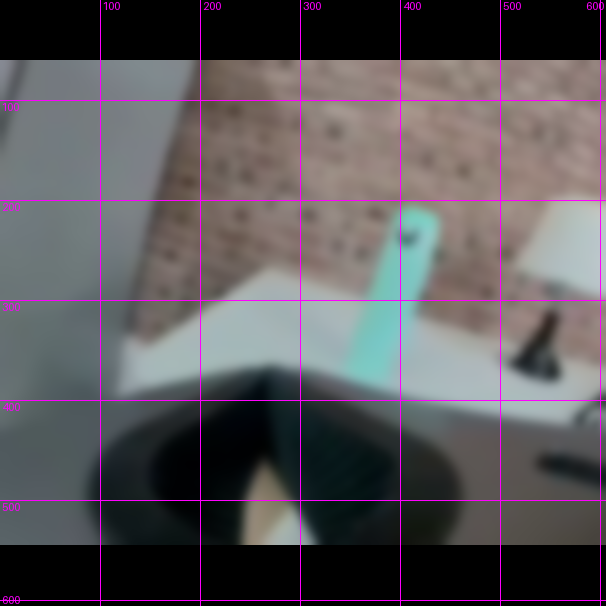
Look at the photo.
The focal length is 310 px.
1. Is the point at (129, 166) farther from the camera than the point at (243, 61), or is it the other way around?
the point at (243, 61)
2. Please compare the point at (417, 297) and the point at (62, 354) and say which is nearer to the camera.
the point at (417, 297)
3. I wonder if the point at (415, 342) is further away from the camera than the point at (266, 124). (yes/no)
no
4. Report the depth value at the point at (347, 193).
76 centimeters
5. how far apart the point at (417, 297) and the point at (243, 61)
78 centimeters
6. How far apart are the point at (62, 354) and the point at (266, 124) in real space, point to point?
77 centimeters
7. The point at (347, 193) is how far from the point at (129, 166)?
55 centimeters
